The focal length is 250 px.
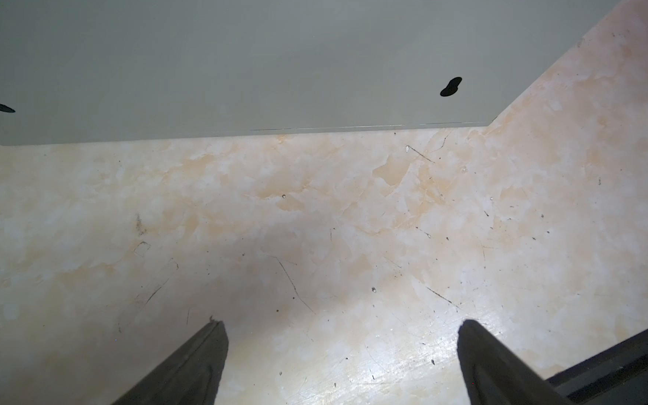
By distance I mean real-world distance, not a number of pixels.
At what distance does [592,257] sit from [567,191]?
2.57 inches

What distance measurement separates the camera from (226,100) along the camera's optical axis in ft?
0.715

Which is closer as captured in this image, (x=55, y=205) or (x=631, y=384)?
(x=631, y=384)

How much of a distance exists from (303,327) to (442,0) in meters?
0.251

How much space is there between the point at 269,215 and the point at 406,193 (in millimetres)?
143

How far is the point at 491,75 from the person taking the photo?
0.195 m

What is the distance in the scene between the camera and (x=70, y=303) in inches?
9.63

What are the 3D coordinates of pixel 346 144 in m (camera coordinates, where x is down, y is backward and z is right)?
(-0.061, -0.272, 0.026)

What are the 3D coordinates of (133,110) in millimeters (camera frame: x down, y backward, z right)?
(-76, -229, -168)

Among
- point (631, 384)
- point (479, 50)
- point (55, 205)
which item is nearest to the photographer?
point (479, 50)

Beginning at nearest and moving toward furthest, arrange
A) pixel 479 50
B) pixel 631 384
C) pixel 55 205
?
1. pixel 479 50
2. pixel 631 384
3. pixel 55 205

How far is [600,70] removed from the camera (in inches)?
11.16

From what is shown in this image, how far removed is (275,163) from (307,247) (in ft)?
0.298

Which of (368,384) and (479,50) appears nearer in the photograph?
(479,50)

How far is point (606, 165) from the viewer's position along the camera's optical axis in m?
0.256

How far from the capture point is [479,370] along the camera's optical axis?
0.262ft

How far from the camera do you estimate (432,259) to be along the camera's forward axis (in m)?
0.240

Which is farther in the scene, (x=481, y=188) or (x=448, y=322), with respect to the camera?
(x=481, y=188)

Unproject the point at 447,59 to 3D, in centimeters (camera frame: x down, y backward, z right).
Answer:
(-10.1, -17.8, 9.3)

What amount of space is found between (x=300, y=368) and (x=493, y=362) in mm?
190

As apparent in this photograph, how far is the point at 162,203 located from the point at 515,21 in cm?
32.8

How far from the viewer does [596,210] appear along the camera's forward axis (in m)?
0.245

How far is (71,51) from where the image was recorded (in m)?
0.169
